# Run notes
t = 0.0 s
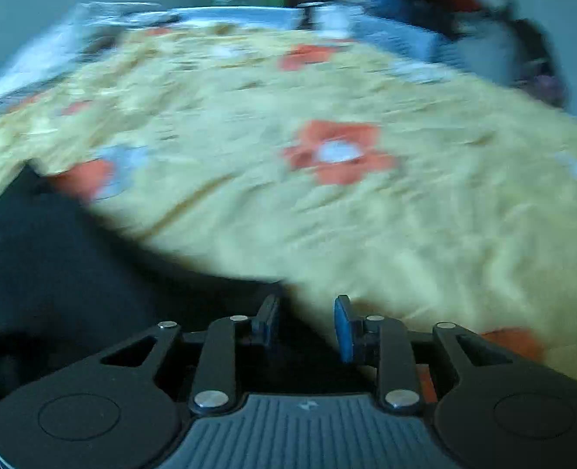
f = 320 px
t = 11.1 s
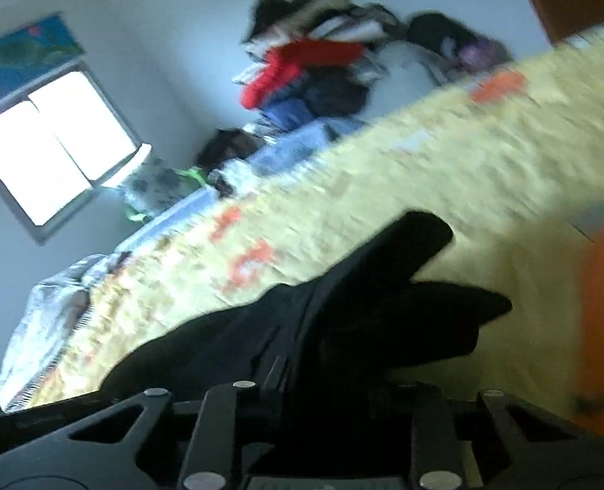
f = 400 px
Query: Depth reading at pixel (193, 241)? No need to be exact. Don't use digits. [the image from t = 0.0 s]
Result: Twenty centimetres.
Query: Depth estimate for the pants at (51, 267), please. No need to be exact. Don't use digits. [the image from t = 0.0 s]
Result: Thirteen centimetres.
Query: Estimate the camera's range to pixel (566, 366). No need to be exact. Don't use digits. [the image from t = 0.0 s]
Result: Twelve centimetres.
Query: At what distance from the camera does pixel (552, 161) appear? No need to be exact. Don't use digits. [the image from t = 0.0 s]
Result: Twenty-six centimetres.
